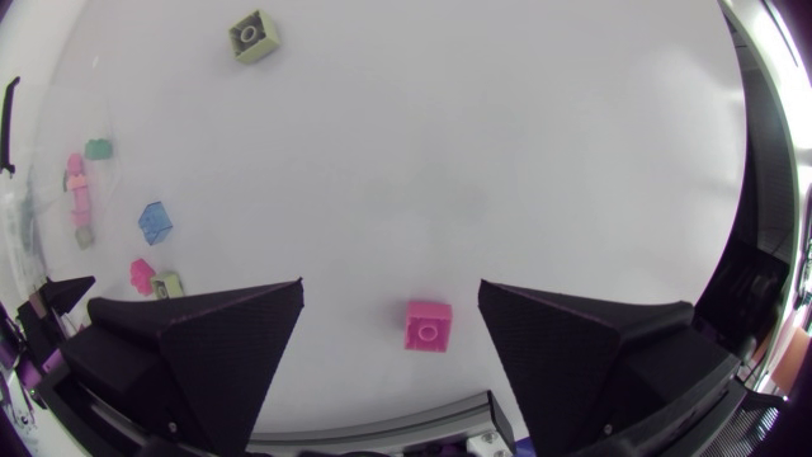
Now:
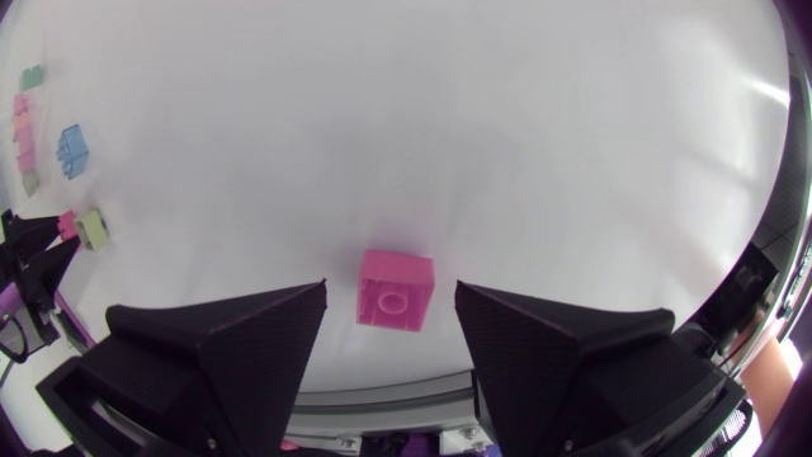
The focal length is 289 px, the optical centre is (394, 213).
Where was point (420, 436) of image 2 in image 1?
[450, 445]
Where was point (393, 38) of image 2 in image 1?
[421, 174]
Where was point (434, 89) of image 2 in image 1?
[446, 203]
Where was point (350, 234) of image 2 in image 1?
[399, 292]
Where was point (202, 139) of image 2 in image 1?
[296, 231]
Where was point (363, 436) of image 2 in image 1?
[404, 451]
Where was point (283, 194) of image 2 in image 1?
[355, 268]
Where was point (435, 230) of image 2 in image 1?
[452, 286]
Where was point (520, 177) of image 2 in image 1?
[502, 248]
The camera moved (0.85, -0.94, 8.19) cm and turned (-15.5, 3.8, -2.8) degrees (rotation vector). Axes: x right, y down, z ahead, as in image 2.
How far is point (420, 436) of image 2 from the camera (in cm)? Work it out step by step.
In image 1: (450, 445)
Lens distortion: too large to triangulate
Depth by eye ≈ 16.0 cm
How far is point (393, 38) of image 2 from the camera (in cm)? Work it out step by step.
In image 1: (421, 174)
Lens distortion: too large to triangulate
Depth by eye ≈ 9.4 cm
